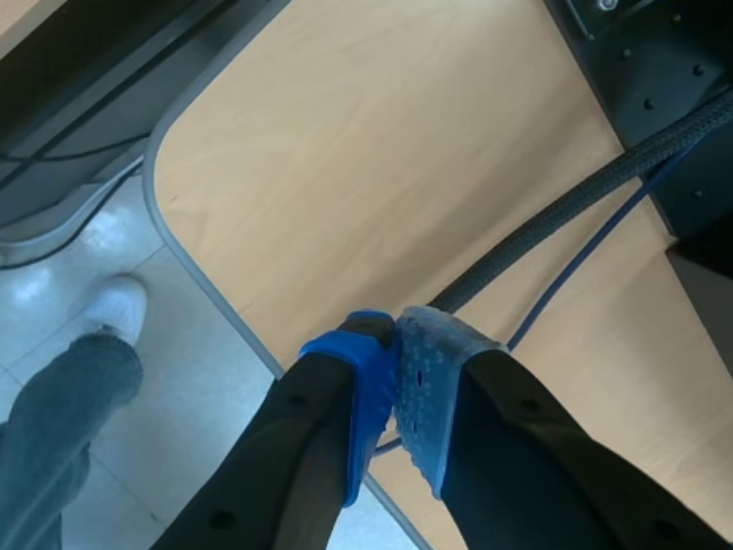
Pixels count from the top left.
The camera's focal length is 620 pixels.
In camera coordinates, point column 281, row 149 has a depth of 34.3 centimetres.
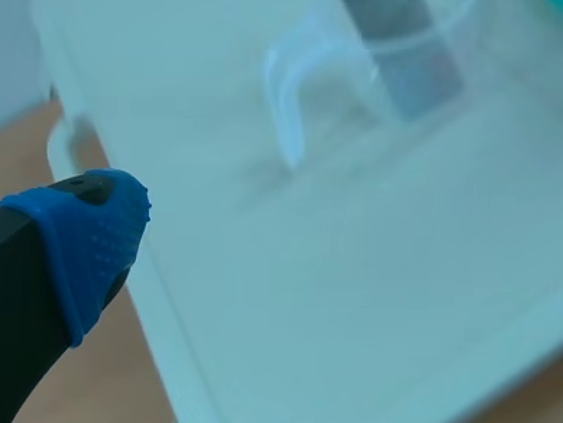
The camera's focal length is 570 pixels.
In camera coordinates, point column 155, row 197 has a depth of 39.7 centimetres.
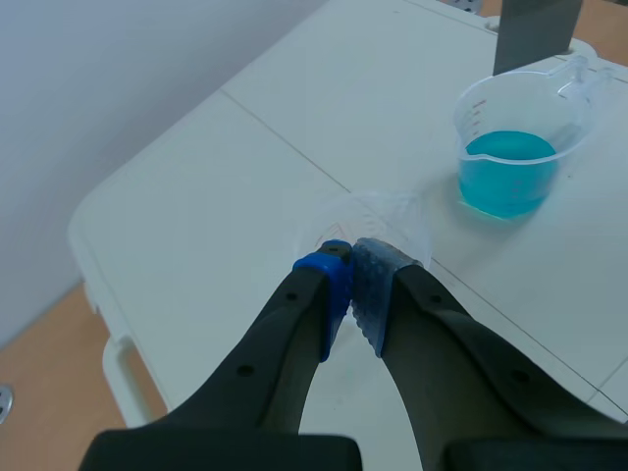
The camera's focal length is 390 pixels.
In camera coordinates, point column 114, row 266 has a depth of 44.2 centimetres.
